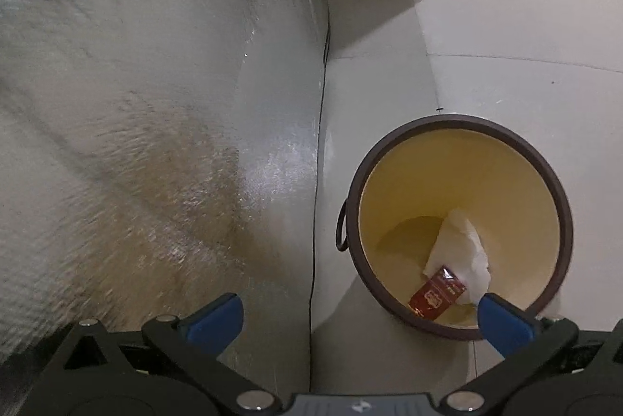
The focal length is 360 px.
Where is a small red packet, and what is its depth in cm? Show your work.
Pixel: (437, 295)
Edge pixels: (424, 283), (449, 308)
Size in pixels = sqrt((449 - 424)**2 + (308 - 283)**2) = 35 px
Real size ~ 5.6 cm
Depth = focal length * real size / size in pixels = 360 * 5.6 / 35 = 57.6 cm
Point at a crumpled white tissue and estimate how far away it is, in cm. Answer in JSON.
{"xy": [461, 247], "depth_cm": 56.2}
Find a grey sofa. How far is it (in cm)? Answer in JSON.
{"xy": [123, 104], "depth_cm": 12.1}
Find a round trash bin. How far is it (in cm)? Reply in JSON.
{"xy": [565, 219], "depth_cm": 34.3}
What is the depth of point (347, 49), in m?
0.773
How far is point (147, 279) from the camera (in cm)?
14.2
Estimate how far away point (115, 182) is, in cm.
11.9
